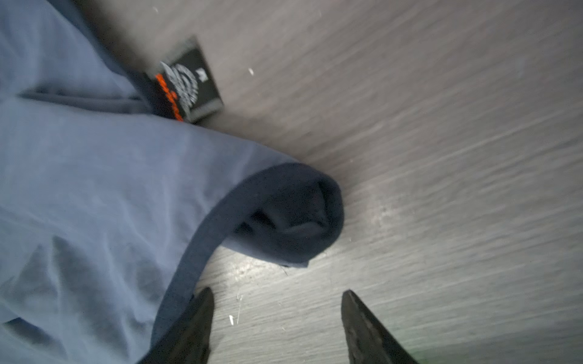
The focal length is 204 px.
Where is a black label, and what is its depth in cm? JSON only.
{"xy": [188, 86], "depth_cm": 12.7}
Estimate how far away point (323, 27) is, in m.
0.105
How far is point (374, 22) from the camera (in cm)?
9.9
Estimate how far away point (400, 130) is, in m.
0.107
